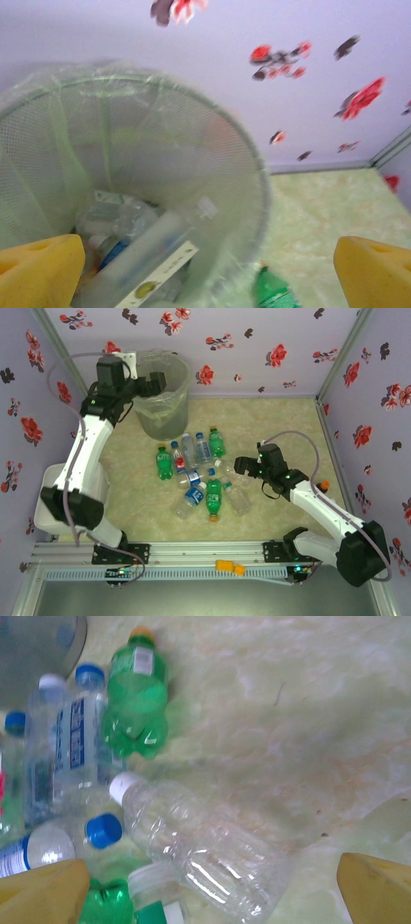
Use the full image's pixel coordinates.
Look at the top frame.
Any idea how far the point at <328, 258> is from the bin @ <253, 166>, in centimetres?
About 40 centimetres.
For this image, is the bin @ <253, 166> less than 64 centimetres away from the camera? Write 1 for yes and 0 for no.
1
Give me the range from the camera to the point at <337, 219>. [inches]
About 24 inches.
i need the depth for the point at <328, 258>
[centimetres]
About 54 centimetres.
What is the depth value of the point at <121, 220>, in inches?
About 15 inches.
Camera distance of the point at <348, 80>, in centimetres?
About 51 centimetres.
